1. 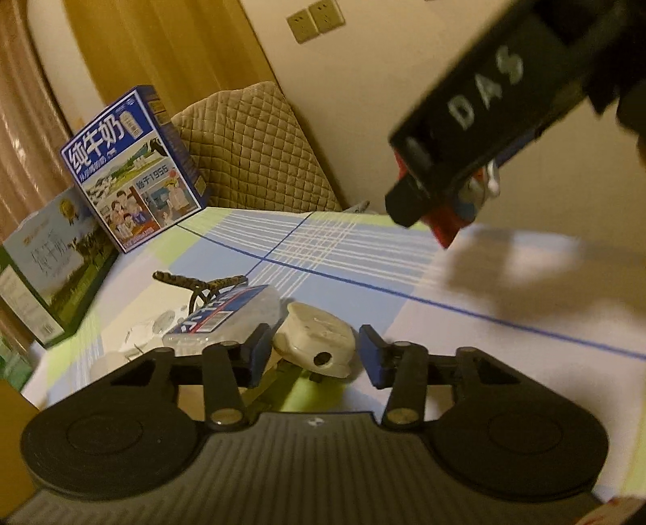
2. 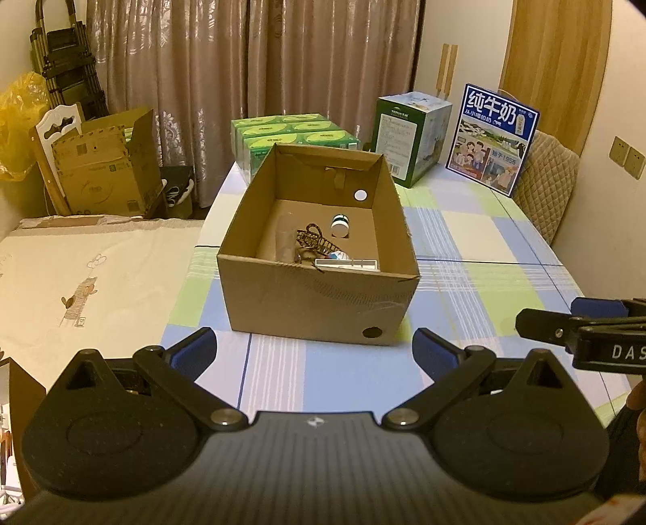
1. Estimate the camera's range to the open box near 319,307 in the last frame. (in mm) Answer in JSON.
{"value_mm": 330}
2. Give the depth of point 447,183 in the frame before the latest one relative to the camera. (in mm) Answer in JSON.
{"value_mm": 71}
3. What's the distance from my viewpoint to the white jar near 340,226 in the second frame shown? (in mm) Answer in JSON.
{"value_mm": 528}
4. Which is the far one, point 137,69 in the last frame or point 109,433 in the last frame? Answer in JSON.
{"value": "point 137,69 in the last frame"}
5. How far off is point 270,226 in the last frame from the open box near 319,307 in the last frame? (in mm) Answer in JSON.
{"value_mm": 260}
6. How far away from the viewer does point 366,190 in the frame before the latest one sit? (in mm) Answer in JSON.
{"value_mm": 916}
